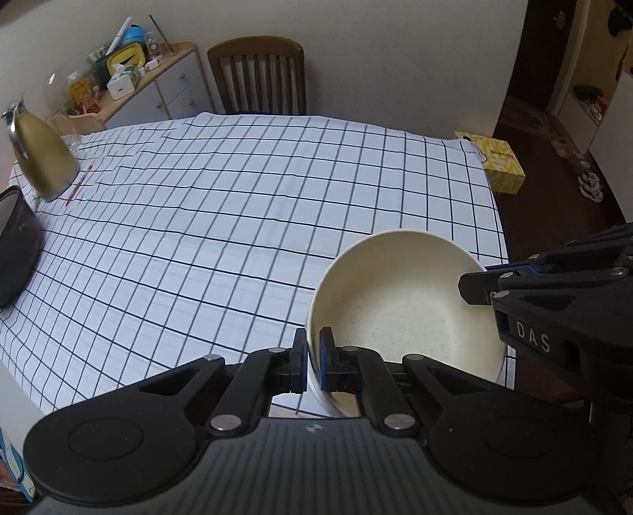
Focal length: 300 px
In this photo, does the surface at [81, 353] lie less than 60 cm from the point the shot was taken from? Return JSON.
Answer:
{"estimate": true}
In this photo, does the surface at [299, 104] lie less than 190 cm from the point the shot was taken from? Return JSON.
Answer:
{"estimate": true}
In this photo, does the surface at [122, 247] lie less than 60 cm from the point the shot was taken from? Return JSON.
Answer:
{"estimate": true}
